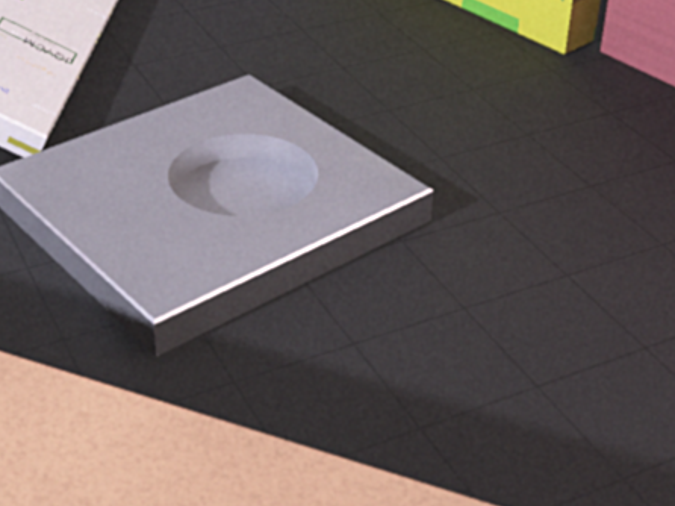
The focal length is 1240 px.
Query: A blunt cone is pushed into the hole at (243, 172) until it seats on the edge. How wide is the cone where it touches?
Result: 3.3 centimetres
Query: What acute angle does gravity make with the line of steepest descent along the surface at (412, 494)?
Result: 90°
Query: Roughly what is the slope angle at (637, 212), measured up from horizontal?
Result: 0°
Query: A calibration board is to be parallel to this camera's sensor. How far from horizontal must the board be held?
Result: 53°
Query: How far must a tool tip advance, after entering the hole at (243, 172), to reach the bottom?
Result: 0.6 centimetres
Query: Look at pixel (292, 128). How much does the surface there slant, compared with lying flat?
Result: 0°
